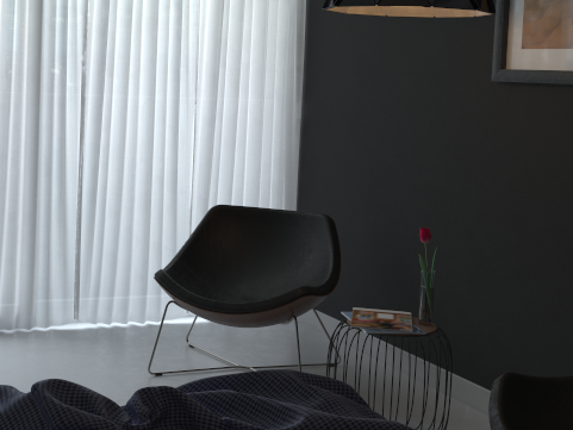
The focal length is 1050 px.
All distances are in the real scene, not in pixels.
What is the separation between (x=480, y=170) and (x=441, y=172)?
268 mm

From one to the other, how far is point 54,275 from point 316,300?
4.93ft

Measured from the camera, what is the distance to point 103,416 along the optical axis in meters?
2.13

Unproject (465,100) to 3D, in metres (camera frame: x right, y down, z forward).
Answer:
(0.74, -0.48, 4.46)

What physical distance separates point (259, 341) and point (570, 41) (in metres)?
2.21

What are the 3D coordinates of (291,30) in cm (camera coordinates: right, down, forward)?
(3, -99, 562)

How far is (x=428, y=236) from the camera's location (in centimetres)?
391

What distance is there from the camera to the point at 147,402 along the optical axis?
225cm

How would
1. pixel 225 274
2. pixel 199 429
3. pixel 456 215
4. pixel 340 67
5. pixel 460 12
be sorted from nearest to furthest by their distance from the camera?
pixel 199 429, pixel 460 12, pixel 456 215, pixel 225 274, pixel 340 67

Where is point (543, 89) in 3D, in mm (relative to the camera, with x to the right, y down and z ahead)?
(959, -472, 4045)

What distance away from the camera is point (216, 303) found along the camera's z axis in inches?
173

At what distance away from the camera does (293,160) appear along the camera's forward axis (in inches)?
226

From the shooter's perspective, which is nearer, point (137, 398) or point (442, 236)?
point (137, 398)

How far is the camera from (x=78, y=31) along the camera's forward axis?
510 centimetres

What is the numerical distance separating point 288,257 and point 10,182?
141 centimetres

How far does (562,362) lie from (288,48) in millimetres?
2345

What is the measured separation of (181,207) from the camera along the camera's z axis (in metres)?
5.49

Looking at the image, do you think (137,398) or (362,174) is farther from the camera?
(362,174)

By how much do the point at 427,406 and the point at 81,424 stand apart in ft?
8.44

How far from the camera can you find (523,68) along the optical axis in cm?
413

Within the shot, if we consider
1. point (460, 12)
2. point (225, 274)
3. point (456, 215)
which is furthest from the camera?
point (225, 274)

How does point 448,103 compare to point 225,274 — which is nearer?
point 448,103

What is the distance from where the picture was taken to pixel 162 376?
4575 mm
